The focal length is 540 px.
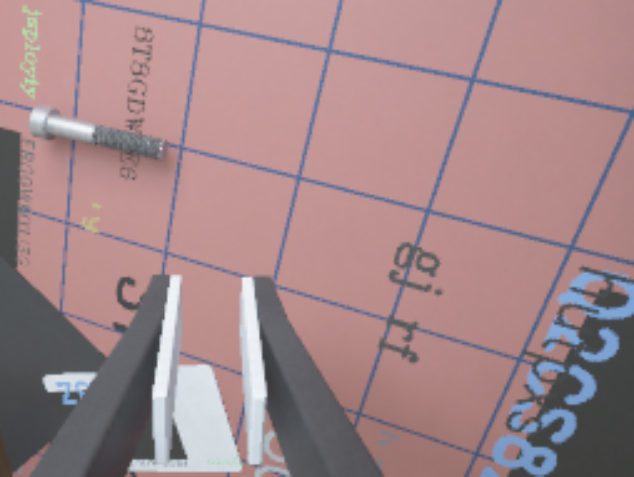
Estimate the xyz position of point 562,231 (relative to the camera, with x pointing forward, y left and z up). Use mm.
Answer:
(186, -75, 4)

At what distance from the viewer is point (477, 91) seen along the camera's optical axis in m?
0.17

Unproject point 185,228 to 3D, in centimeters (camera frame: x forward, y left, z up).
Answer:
(20.1, 5.1, 0.4)

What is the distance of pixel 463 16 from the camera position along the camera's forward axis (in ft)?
0.53

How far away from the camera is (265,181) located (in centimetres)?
19.0

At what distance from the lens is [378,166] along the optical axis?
18.3cm

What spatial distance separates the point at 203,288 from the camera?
8.28 inches

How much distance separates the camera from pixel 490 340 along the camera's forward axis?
0.670 feet

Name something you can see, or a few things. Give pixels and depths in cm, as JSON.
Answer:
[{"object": "bolt", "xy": [96, 133], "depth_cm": 18.0}, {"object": "card", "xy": [193, 423], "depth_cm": 23.6}]

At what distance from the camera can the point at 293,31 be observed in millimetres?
168

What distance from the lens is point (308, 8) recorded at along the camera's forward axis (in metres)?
0.17
